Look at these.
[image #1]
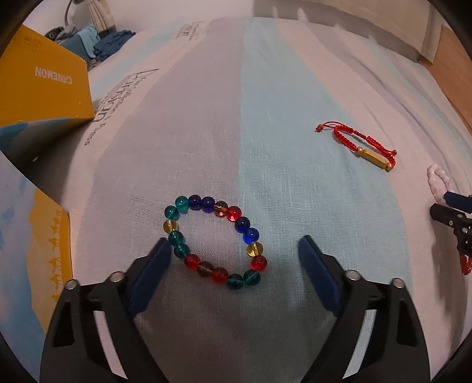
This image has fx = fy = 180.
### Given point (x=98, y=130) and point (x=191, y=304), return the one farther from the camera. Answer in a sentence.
Point (x=98, y=130) is further away.

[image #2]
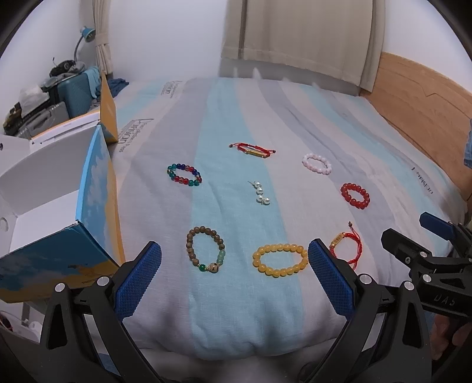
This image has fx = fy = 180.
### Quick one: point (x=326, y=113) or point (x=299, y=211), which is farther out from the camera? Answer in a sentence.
Point (x=326, y=113) is the farther one.

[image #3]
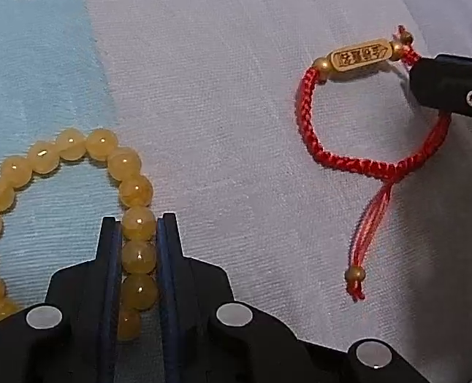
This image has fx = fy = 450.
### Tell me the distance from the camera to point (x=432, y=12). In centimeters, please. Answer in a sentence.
Its depth is about 20.6 centimetres.

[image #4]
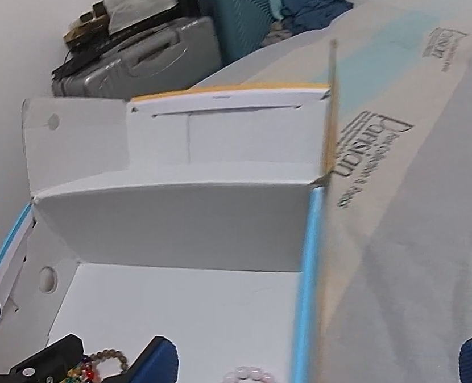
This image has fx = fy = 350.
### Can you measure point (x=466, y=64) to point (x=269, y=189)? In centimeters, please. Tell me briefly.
Straight line: 77.4 centimetres.

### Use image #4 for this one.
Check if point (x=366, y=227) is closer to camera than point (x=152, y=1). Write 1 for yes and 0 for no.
1

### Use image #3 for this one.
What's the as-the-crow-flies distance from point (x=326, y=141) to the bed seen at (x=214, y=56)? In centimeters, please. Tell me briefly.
About 5.1 centimetres apart.

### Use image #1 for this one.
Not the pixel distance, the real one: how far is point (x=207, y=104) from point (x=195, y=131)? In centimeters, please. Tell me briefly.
Approximately 5.3 centimetres.

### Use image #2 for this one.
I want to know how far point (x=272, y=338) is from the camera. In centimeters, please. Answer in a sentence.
It's about 15.5 centimetres away.

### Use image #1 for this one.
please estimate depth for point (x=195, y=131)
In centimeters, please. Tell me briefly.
16.9 centimetres.

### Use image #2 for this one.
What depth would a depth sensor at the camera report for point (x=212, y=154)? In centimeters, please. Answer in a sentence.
I'd estimate 39.3 centimetres.

